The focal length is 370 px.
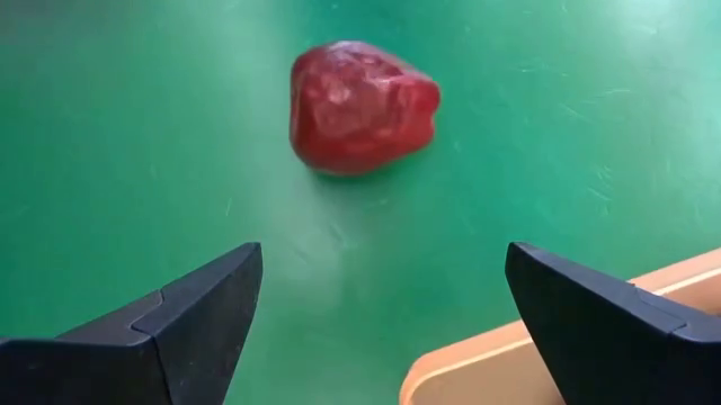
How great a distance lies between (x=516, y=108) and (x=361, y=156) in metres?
0.132

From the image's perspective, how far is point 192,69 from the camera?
0.876 feet

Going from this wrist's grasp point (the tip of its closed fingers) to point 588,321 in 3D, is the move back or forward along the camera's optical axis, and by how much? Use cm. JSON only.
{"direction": "back", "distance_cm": 3.4}

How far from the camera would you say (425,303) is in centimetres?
22.9

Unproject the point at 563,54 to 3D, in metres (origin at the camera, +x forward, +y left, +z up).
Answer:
(0.266, -0.148, 0.109)

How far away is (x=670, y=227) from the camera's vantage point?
0.237 m

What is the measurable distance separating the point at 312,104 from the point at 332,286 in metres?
0.113

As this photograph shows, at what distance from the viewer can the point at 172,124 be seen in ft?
0.845

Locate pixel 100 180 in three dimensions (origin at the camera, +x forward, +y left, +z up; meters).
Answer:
(0.249, 0.179, 0.016)

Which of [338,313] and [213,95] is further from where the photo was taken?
[213,95]

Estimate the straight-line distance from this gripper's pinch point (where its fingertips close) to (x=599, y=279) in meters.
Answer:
0.051

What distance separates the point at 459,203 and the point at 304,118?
0.382 feet

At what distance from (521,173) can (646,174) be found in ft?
0.279

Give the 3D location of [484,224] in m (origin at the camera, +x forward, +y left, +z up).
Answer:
(0.239, -0.081, -0.014)

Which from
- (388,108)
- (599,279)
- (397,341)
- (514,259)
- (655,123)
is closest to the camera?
(599,279)

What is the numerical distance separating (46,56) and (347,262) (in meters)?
0.273

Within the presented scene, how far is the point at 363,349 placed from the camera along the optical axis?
0.223 meters

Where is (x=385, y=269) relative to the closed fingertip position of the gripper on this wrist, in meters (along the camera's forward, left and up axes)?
(0.125, -0.005, -0.023)

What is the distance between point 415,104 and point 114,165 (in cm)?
20.9

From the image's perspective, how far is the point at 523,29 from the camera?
27.1 cm

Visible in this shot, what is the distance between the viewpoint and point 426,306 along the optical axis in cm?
22.8

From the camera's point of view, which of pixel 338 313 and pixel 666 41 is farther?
pixel 666 41

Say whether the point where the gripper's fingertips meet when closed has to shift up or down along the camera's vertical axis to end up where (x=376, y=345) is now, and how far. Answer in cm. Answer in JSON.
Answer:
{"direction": "down", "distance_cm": 6.9}

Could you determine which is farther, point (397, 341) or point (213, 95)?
point (213, 95)

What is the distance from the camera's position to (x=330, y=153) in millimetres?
193

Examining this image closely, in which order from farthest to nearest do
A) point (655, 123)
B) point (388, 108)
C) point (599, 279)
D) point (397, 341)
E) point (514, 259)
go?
point (655, 123) → point (397, 341) → point (388, 108) → point (514, 259) → point (599, 279)

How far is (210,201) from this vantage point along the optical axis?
0.245 meters
